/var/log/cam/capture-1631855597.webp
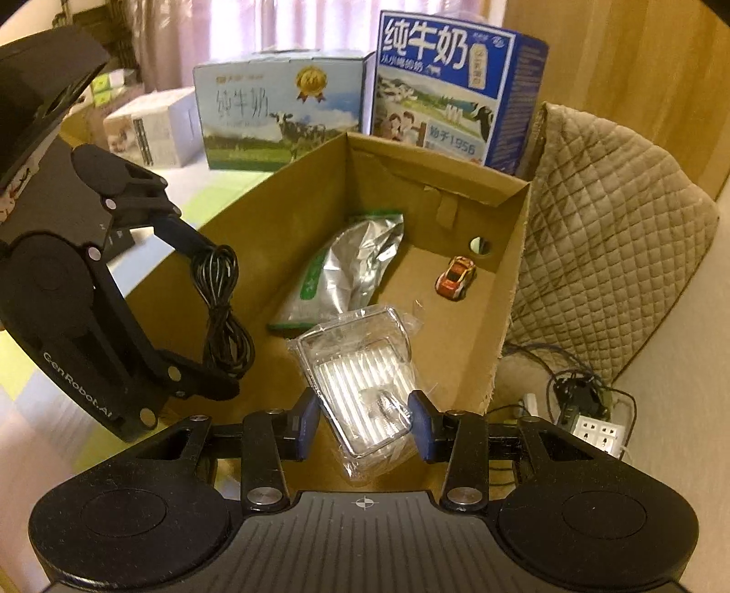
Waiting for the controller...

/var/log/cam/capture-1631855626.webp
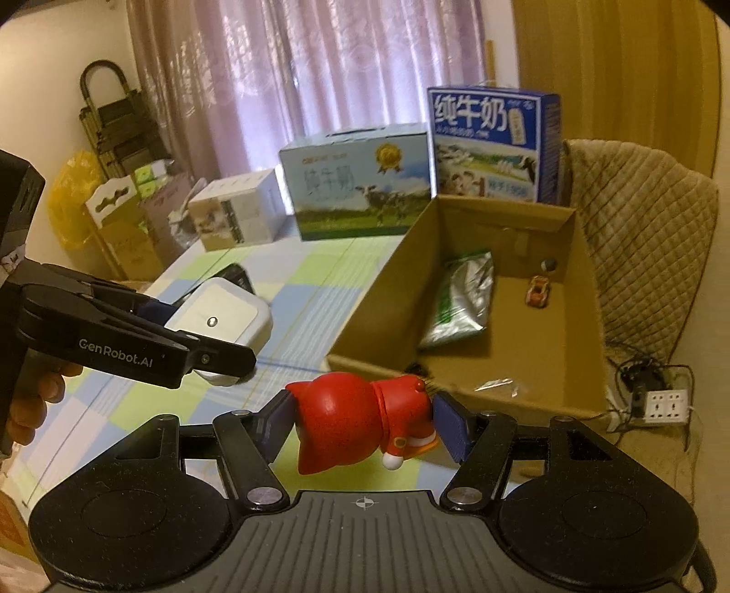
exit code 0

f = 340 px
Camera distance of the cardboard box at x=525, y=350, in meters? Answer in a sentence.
Looking through the camera, the cardboard box at x=525, y=350 is about 0.399 metres away.
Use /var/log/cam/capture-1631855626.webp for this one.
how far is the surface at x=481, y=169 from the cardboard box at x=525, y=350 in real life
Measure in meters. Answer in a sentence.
The distance separating the cardboard box at x=525, y=350 and the surface at x=481, y=169 is roughly 0.331 metres.
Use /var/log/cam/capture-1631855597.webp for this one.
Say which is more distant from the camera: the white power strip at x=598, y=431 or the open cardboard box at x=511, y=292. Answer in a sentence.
Between the white power strip at x=598, y=431 and the open cardboard box at x=511, y=292, the greater distance from the camera belongs to the white power strip.
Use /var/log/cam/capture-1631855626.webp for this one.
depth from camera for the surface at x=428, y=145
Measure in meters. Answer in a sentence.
The camera's distance to the surface at x=428, y=145 comes out to 0.530 metres.
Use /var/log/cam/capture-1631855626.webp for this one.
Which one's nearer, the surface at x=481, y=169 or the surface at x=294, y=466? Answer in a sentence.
Between the surface at x=481, y=169 and the surface at x=294, y=466, the one closer to the camera is the surface at x=294, y=466.
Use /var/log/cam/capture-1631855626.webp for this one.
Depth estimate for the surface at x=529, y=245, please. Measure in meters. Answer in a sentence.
The estimated depth of the surface at x=529, y=245 from the camera is 0.458 metres.
